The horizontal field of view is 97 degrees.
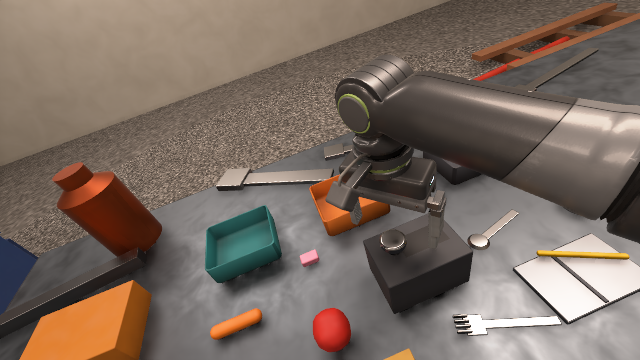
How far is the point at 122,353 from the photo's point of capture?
1.519 ft

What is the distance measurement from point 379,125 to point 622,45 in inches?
42.07

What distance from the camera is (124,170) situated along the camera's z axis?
10.055 ft

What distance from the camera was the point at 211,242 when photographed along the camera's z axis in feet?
2.01

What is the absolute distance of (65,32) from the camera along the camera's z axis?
11.915 ft

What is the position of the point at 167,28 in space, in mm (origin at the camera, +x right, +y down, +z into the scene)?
(-2083, -2070, 3905)

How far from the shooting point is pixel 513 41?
2.65m

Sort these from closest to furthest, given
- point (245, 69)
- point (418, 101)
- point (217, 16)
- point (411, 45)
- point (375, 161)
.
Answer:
point (418, 101) → point (375, 161) → point (411, 45) → point (217, 16) → point (245, 69)

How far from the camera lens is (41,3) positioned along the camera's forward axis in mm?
3423

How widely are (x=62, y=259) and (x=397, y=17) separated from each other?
206.58 inches

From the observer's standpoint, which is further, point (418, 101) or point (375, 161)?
point (375, 161)

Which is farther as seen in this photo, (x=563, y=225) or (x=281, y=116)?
(x=281, y=116)

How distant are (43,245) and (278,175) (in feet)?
9.10

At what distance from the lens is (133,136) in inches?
148.65

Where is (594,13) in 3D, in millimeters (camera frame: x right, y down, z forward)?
(2572, -1560, 2679)

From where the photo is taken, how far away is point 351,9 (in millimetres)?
4424

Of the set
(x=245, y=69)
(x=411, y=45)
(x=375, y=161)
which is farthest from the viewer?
(x=245, y=69)

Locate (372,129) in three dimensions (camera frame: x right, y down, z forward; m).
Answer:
(0.051, -0.049, 0.275)

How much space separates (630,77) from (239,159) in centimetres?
243.0

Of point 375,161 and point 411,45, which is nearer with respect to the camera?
point 375,161

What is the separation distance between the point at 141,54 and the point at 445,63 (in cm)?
397.1

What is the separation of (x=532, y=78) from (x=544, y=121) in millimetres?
848

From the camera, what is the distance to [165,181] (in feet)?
8.73
